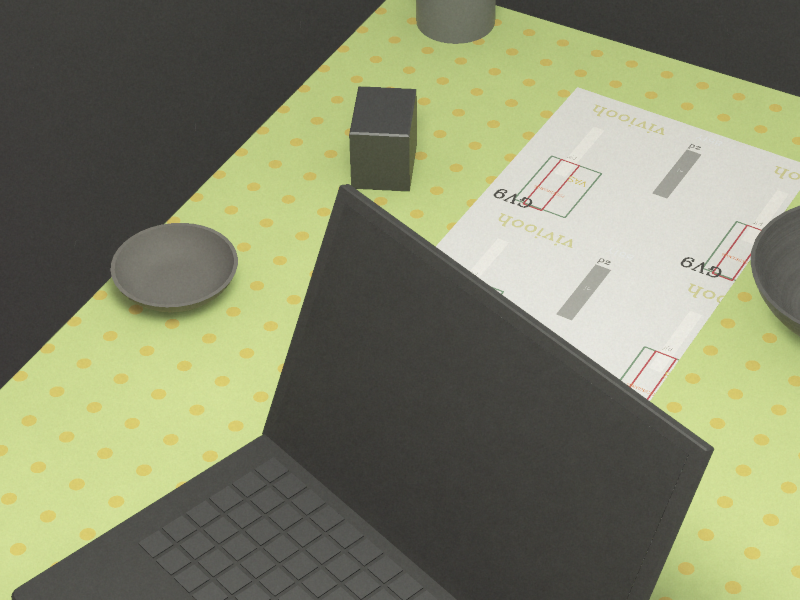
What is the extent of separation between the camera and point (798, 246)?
1.455 metres

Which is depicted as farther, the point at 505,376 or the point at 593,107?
the point at 593,107

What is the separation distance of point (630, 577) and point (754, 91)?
24.39 inches

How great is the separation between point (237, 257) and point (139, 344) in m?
0.098

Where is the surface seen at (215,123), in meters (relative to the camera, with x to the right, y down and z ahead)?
(-0.293, -0.281, 3.155)

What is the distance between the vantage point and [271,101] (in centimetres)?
319.6

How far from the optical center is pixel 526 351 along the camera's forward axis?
1.166 m

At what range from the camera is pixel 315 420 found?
4.264 feet

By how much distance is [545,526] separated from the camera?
1.172m

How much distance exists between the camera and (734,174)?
1.552 metres

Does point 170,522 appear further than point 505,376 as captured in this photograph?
Yes

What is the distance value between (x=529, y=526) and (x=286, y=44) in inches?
87.37

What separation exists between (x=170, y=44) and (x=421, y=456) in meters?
2.181

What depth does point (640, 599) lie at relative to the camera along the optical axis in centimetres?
113.0

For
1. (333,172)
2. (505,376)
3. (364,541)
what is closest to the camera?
(505,376)

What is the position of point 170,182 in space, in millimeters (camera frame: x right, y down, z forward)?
(-353, -180, 3048)

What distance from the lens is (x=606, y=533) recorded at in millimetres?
1140

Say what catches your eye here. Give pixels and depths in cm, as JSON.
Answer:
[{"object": "bowl", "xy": [174, 266], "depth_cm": 147.6}]
